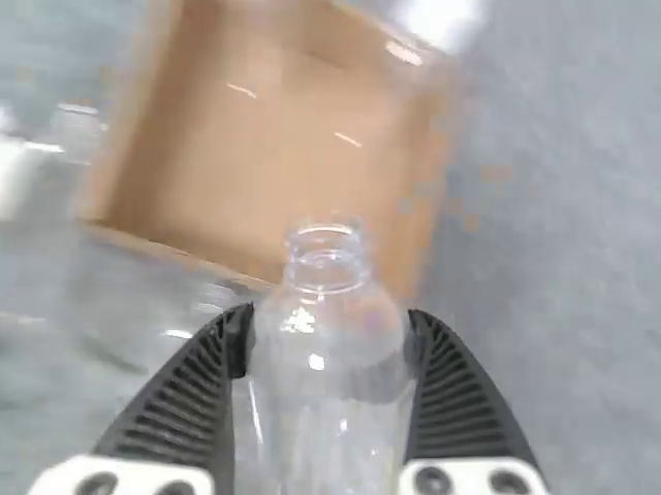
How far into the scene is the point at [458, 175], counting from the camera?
approximately 31.1 cm
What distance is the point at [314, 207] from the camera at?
approximately 30.1 cm
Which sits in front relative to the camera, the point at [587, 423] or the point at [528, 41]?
the point at [587, 423]
